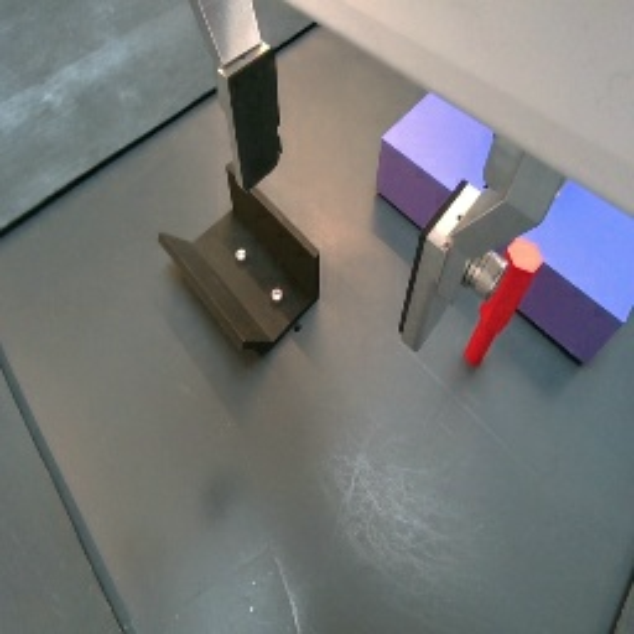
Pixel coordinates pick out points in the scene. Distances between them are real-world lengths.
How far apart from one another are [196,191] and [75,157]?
13.6 centimetres

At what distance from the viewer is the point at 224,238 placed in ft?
1.247

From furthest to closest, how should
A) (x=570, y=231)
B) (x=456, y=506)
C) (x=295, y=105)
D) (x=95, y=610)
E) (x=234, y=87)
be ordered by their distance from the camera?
(x=295, y=105) > (x=570, y=231) > (x=456, y=506) > (x=95, y=610) > (x=234, y=87)

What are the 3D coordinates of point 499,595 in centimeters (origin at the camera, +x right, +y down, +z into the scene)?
(12.6, 14.0, 25.5)

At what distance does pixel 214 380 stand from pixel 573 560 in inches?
11.07

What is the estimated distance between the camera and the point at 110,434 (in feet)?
0.991

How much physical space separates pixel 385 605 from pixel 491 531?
86 millimetres

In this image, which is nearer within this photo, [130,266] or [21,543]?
[21,543]

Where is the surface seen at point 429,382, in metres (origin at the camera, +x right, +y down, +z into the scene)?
(0.099, 0.041, 0.321)

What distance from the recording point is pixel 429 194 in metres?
0.359

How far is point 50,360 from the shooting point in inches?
12.97

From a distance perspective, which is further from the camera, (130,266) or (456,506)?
(130,266)

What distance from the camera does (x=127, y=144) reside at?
17.42 inches

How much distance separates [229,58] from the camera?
0.136 metres

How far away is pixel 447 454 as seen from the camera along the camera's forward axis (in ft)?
0.968

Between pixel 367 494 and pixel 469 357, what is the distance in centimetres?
12.3

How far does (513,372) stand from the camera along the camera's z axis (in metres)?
0.324

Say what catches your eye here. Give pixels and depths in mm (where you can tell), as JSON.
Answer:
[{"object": "dark fixture", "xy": [243, 273], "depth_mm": 362}, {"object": "peg", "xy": [494, 303]}, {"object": "large purple slab", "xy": [575, 273], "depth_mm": 300}]
